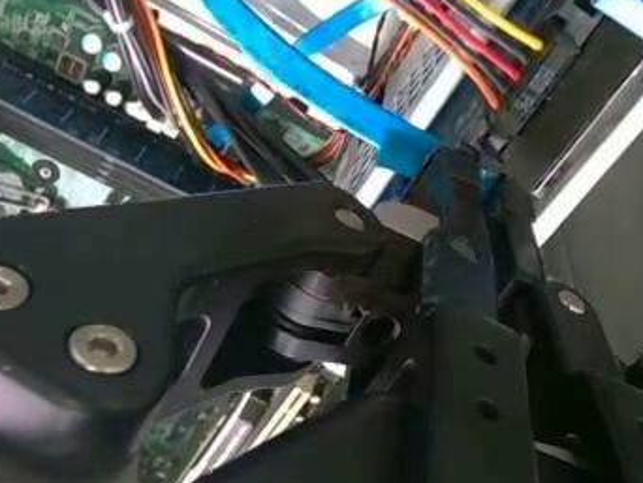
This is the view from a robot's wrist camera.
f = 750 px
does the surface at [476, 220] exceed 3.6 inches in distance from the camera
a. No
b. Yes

b. Yes

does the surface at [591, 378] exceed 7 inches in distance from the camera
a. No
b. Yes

a. No

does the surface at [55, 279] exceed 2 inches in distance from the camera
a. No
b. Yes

b. Yes

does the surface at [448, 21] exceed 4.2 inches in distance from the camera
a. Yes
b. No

a. Yes

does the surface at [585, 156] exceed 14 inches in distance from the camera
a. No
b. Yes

a. No

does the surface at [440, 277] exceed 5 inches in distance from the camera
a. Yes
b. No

b. No

